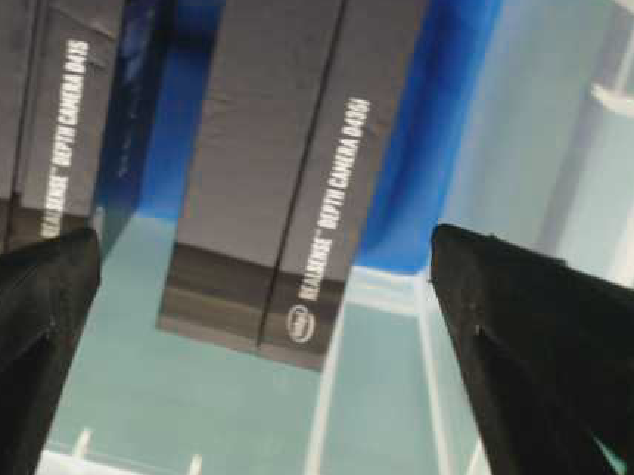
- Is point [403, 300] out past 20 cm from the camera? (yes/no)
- yes
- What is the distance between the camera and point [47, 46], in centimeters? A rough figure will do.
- About 26 cm from the camera.
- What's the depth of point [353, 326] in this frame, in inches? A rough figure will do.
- Somewhere near 14 in.
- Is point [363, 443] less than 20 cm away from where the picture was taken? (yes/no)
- no
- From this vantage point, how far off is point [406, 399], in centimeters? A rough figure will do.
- 31 cm from the camera.
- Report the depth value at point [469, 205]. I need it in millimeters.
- About 326 mm.
